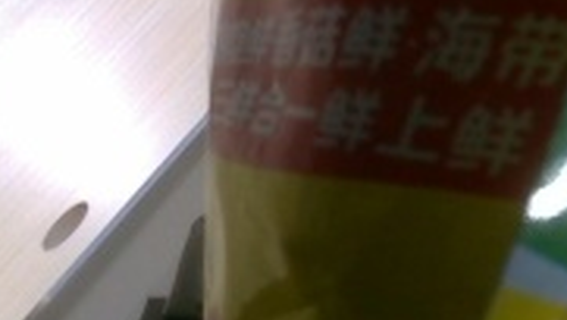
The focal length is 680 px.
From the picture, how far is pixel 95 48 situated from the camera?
43.7 centimetres

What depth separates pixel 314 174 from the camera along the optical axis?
6.1 centimetres

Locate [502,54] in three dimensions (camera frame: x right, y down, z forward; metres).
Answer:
(0.017, -0.008, 0.054)

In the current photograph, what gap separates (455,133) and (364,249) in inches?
0.49

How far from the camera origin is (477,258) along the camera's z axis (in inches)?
2.20

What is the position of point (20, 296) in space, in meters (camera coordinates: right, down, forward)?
(-0.259, 0.135, 0.658)

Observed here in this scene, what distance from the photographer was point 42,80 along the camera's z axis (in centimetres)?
40.6

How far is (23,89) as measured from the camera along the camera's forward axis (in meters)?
0.395

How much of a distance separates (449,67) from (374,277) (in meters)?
0.019

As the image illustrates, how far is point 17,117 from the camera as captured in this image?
0.410 m

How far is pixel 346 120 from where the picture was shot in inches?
2.33

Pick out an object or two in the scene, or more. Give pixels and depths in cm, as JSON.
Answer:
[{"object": "yellow-green bag", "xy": [427, 152], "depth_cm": 5.6}]

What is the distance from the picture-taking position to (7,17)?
0.334 m

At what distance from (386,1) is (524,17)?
11mm
